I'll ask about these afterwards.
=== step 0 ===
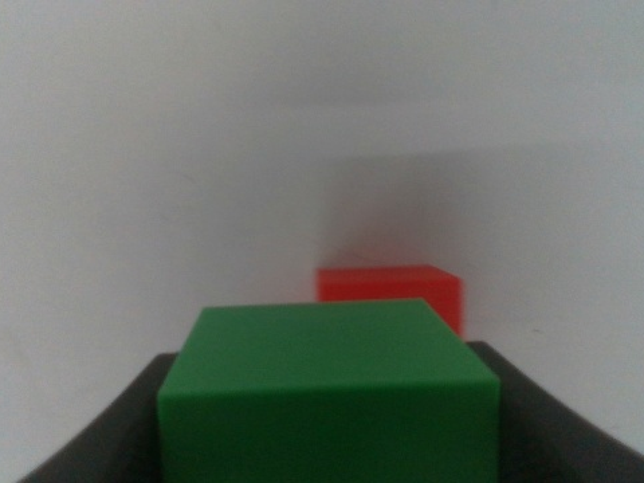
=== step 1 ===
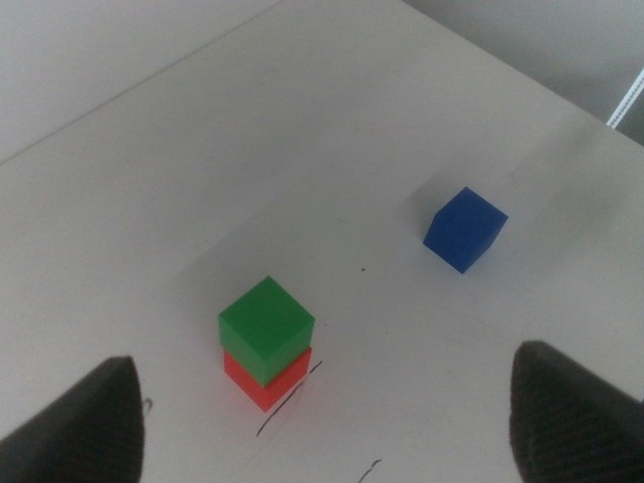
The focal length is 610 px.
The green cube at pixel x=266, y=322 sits 43cm from the camera.
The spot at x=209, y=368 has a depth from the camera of 53cm.
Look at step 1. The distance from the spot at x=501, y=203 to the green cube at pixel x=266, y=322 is 34cm.
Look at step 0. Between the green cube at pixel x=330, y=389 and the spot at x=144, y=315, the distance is 17cm.
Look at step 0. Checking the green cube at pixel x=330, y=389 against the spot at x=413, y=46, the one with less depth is the green cube at pixel x=330, y=389.
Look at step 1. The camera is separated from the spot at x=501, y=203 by 66cm.
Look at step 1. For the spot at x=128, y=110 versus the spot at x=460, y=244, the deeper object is the spot at x=128, y=110.
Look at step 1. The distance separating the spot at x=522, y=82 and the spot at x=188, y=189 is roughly 45cm.
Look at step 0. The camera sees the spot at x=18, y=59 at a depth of 24cm.
